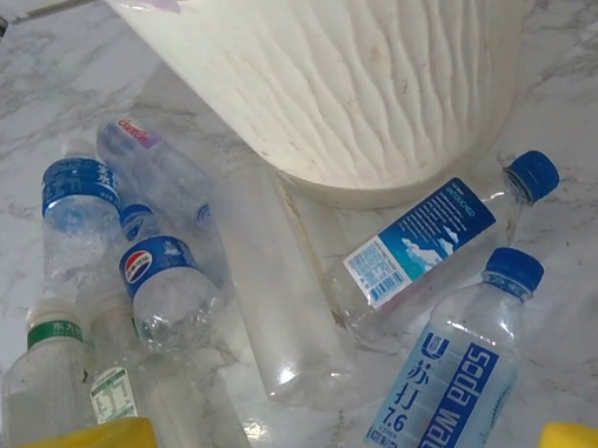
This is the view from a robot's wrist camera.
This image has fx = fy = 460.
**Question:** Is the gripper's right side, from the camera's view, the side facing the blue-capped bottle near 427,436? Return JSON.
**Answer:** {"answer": "yes"}

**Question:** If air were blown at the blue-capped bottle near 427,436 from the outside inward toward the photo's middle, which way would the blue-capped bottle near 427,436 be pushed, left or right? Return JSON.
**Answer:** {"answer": "left"}

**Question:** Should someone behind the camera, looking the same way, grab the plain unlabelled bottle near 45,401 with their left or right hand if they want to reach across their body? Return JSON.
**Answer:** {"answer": "right"}

